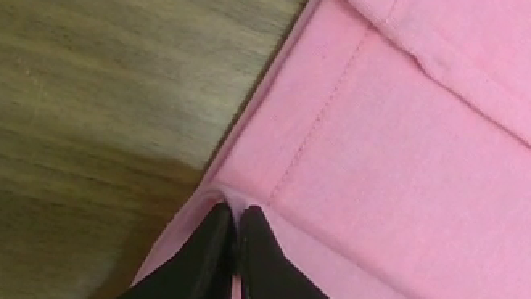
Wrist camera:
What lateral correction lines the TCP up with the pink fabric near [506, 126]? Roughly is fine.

8 cm to the right

